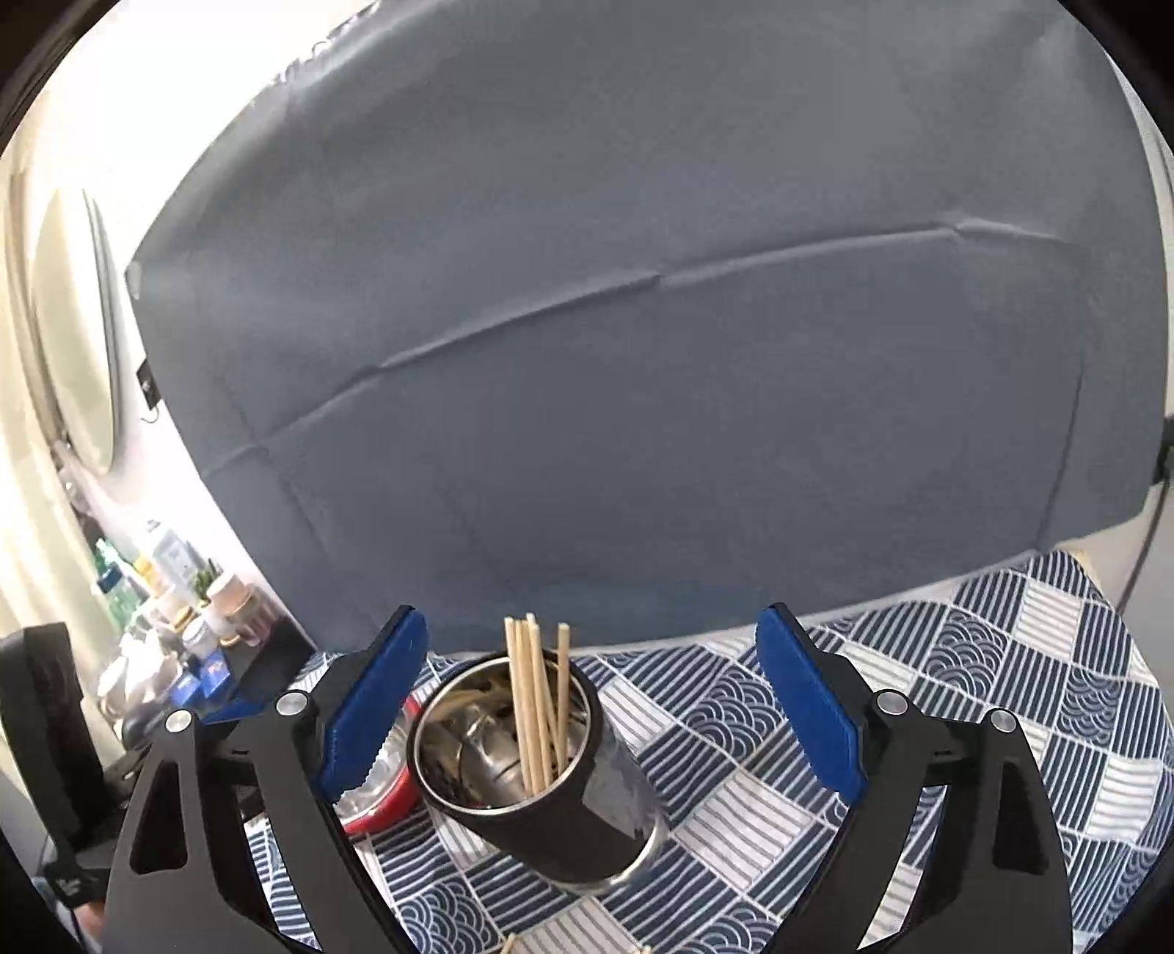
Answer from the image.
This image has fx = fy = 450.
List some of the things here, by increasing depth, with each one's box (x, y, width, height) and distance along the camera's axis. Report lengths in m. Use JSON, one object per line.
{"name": "black cylindrical container", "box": [407, 654, 261, 239], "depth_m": 0.181}
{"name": "wooden chopstick", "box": [527, 613, 26, 179], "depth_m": 0.227}
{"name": "red bowl", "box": [335, 695, 85, 142], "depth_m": 0.285}

